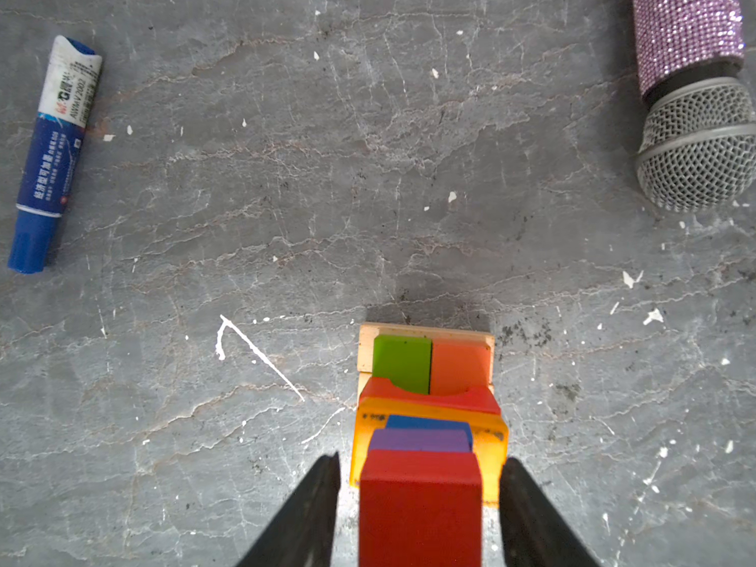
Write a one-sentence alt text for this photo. A gripper holds a red block above a stack of colourful blocks on a scuffed grey surface, with a blue and white marker and a sparkly microphone nearby.
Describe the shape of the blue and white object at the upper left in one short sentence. It is a long, slim tube with a cap at one end.
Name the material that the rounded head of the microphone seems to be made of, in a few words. Silver metal mesh
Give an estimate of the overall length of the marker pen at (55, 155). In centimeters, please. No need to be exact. 13 cm
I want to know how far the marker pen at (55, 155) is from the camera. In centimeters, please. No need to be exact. 20 cm
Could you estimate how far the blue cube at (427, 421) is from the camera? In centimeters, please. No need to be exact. 12 cm
